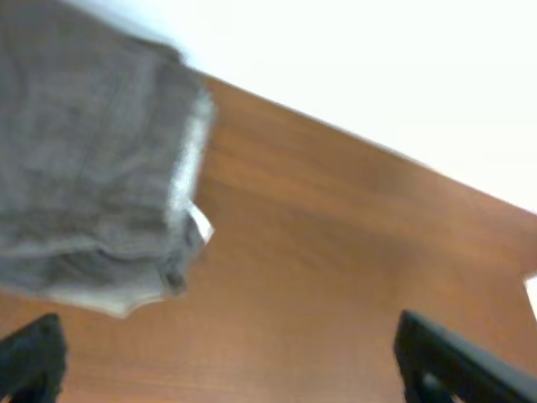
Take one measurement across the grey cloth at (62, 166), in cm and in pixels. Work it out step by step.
Real size ≈ 29.3 cm
Opposite edges: (19, 291), (111, 28)
Size in pixels = √((111 − 19)² + (291 − 28)²) = 279 px
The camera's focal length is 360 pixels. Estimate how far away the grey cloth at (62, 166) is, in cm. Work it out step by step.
Distance from the camera = focal length × real size ÷ size in pixels = 360 × 29.3 ÷ 279 = 37.8 cm
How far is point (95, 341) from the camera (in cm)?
38.9
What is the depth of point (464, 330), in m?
0.592
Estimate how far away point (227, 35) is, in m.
0.449
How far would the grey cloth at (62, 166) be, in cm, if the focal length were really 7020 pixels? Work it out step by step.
Distance from the camera = focal length × real size ÷ size in pixels = 7020 × 29.3 ÷ 279 = 737.2 cm
